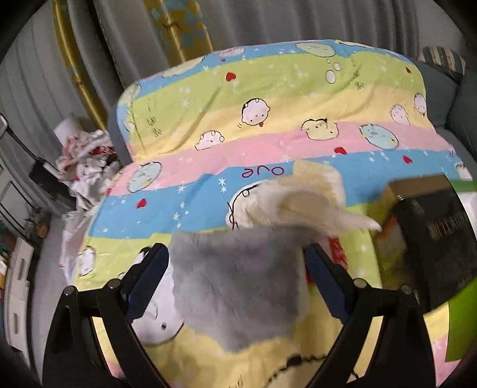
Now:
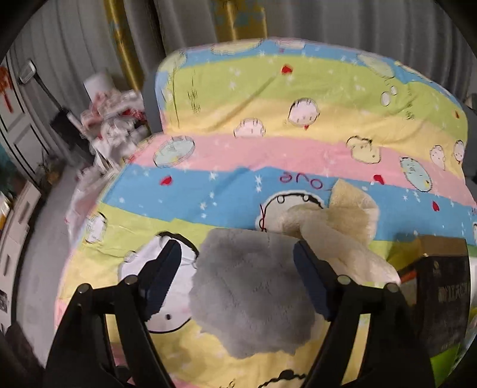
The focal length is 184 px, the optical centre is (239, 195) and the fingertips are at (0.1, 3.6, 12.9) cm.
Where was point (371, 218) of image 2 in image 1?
[337, 185]
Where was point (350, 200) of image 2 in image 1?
[311, 175]
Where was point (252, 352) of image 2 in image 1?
[247, 342]
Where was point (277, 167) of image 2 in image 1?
[237, 166]
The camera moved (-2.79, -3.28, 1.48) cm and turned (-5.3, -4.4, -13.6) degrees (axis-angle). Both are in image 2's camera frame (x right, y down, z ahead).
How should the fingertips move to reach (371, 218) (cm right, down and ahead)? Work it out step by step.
Same point in image 1: (337, 185)
Lens distortion: too large to triangulate
Depth ~ 17.2 cm
Right of the camera ~ 15.4 cm
Down from the camera ~ 2.7 cm
From the fingertips = (right, down, depth) - fingertips = (15.4, 2.7, 17.2) - (0.1, 3.6, 12.9) = (15.3, -0.9, 4.3) cm
Between the fingers? no
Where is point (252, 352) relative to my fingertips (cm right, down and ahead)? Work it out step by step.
Same point in image 1: (247, 342)
Lens distortion: too large to triangulate
Depth ~ 13.6 cm
Right of the camera ~ 1.3 cm
Down from the camera ~ 16.1 cm
From the fingertips = (right, down, depth) - fingertips = (1.3, 16.1, 13.6) - (0.1, 3.6, 12.9) = (1.2, 12.5, 0.7) cm
Between the fingers? no
